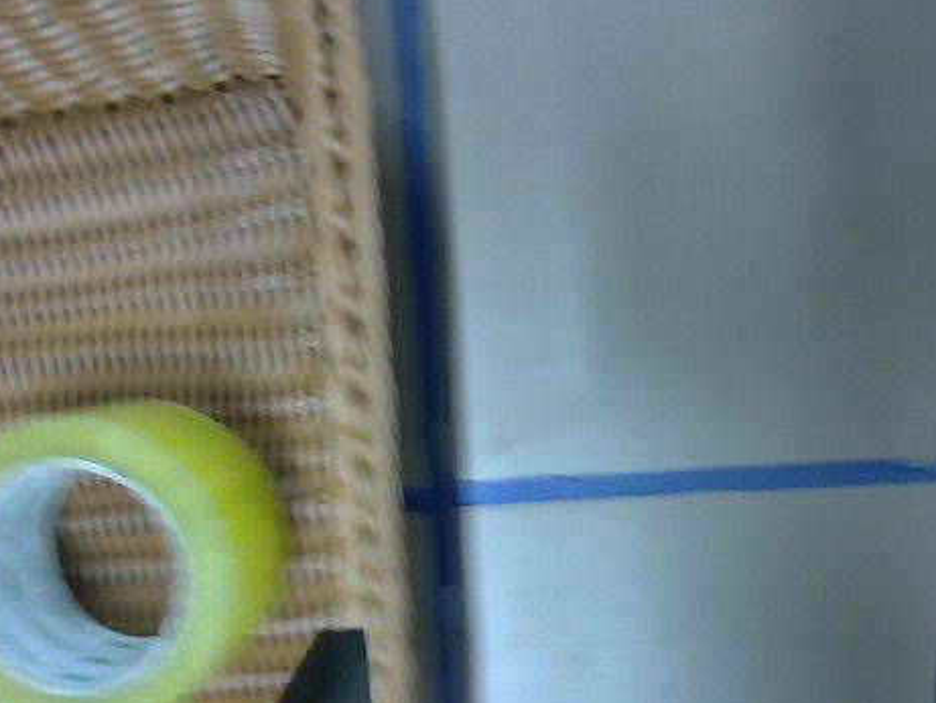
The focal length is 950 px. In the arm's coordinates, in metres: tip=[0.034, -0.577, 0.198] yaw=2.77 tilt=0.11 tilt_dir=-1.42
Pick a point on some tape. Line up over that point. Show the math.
Tape: pixel (9, 630)
Going straight down, the gripper lands at: (654, 461)
Error right in the image ≈ -0.227 m
Error up in the image ≈ -0.053 m
Image right, in the arm's axes = (cos(yaw), sin(yaw)) = (cos(2.77), sin(2.77)) = (-0.932, 0.363)
Image up, in the arm's axes = (-sin(yaw), cos(yaw)) = (-0.363, -0.932)
Move = error right × image right + error up × image up = -0.227 × (-0.932, 0.363) + (-0.053) × (-0.363, -0.932) = (0.231, -0.033) m
New position = tip + move = (0.034, -0.577) + (0.231, -0.033) = (0.265, -0.610) m
Length of the move = √(0.231² + (-0.033)²) = 0.233 m
Lined up before moving (within 0.02 m)? 0.233 ≥ 0.02, so no
